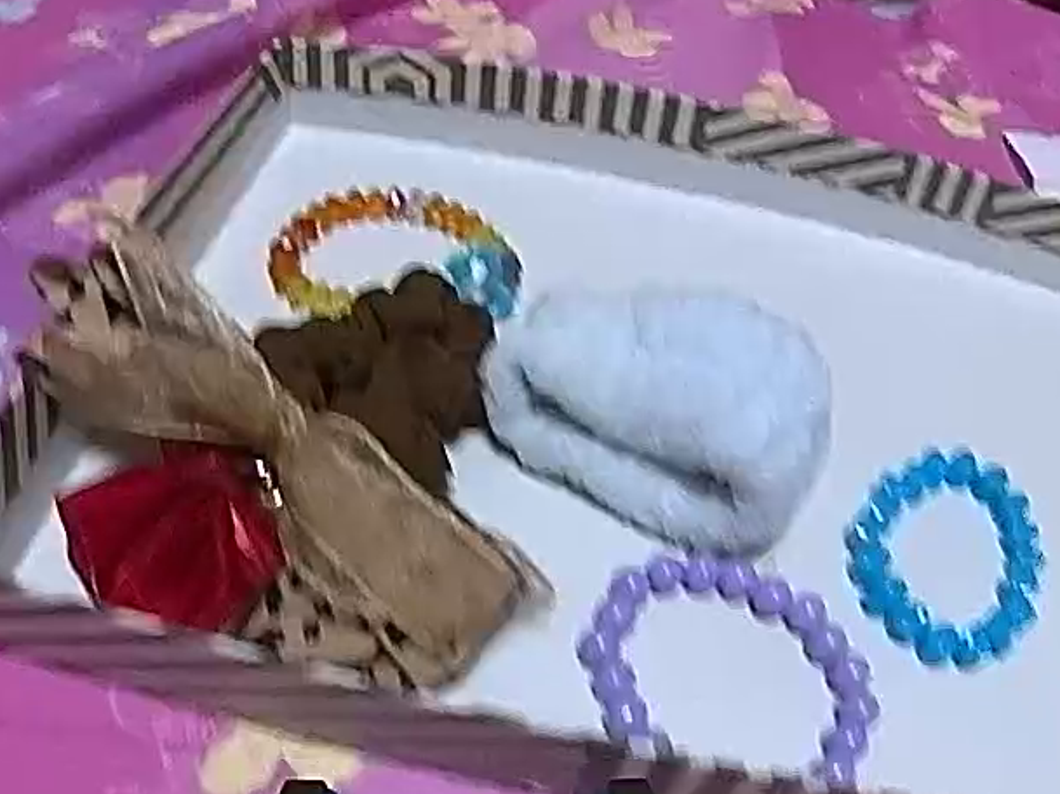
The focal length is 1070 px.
Q1. For a 5.2 centimetres opening, is the pale fluffy scrunchie at (679, 410) narrow enough? (Y/N)
A1. N

Q2. Taking depth into account, what's the distance between the burlap bow at (138, 354) and the brown fuzzy scrunchie at (399, 363)?
A2. 6.7 centimetres

